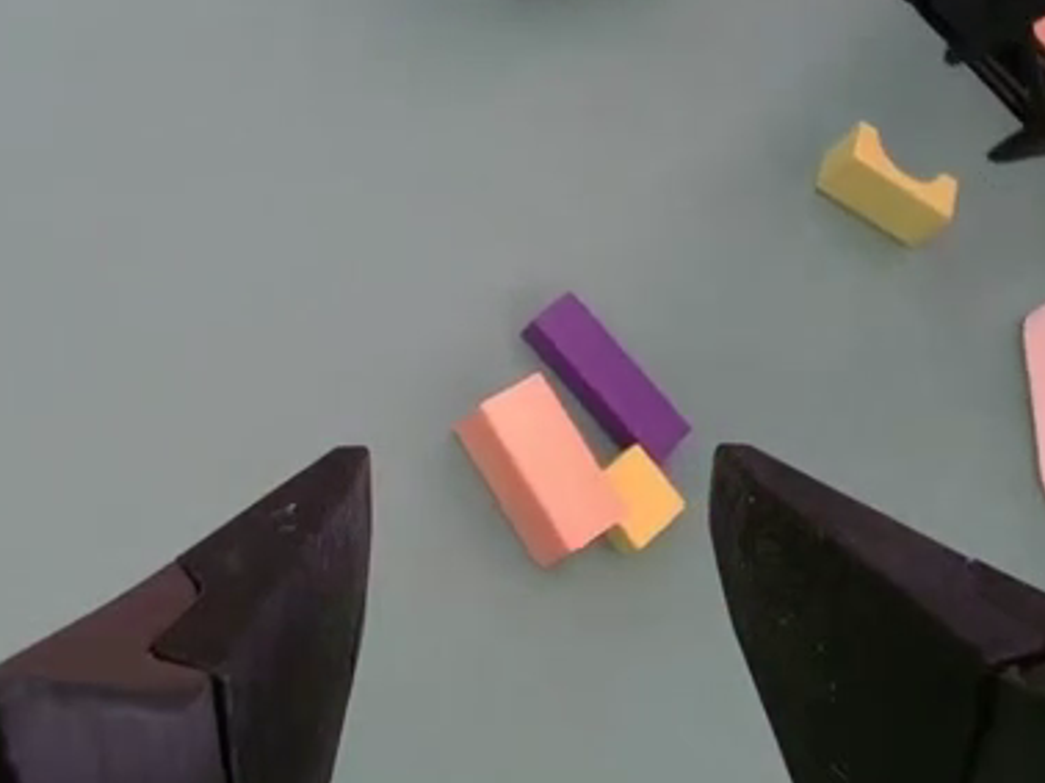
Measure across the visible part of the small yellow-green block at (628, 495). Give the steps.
True span ≈ 3.3 cm
Opposite edges: (605, 467), (659, 534)
Span in the image = √((659 - 605)² + (534 - 467)²) = 86 px
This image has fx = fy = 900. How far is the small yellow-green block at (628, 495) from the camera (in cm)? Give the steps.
Depth = focal length · true span / span in the image = 900 · 3.3 / 86 = 34.5 cm
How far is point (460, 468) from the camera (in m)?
0.335
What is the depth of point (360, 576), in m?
0.096
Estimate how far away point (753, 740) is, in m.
0.332
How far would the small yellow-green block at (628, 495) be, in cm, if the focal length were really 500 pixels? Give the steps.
Depth = focal length · true span / span in the image = 500 · 3.3 / 86 = 19.2 cm
